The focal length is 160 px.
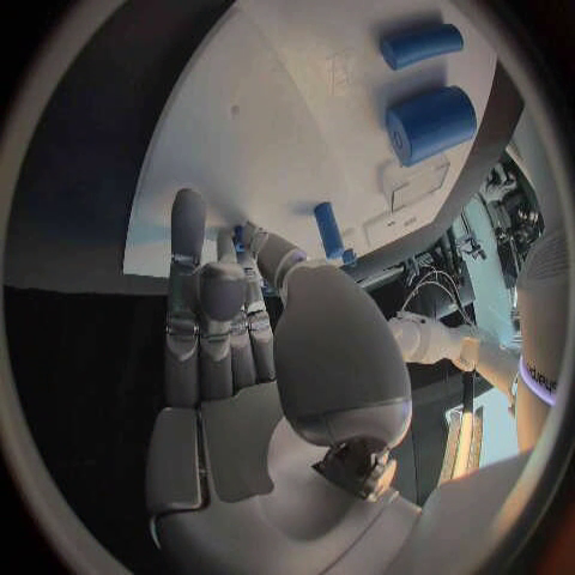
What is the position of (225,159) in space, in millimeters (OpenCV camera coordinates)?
(-35, -61, 82)

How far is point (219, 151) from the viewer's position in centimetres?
7.6

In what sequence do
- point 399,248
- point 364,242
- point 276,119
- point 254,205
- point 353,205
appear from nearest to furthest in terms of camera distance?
point 276,119 → point 254,205 → point 353,205 → point 364,242 → point 399,248

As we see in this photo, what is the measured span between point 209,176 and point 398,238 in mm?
376

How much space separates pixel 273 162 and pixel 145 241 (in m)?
0.126

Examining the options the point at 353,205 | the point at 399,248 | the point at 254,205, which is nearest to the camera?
the point at 254,205

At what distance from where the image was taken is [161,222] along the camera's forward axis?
0.338 feet

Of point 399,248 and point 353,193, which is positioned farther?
point 399,248

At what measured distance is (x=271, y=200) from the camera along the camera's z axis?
0.407 feet

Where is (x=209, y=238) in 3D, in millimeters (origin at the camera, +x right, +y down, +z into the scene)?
(-72, -36, 141)

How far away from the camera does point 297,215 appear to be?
15.1 centimetres

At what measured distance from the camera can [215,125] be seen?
62 mm

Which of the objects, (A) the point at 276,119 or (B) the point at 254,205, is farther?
(B) the point at 254,205

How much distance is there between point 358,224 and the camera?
199 millimetres

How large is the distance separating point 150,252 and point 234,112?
0.444ft

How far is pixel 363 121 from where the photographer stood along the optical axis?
0.245ft

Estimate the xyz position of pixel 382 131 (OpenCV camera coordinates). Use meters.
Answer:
(0.069, -0.088, 0.081)

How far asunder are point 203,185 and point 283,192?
0.198ft

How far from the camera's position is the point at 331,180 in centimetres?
11.9

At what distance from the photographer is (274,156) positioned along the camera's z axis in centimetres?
8.9

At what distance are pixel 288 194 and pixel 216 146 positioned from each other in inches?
2.57

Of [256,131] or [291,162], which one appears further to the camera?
[291,162]

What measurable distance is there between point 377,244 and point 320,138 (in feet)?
0.913
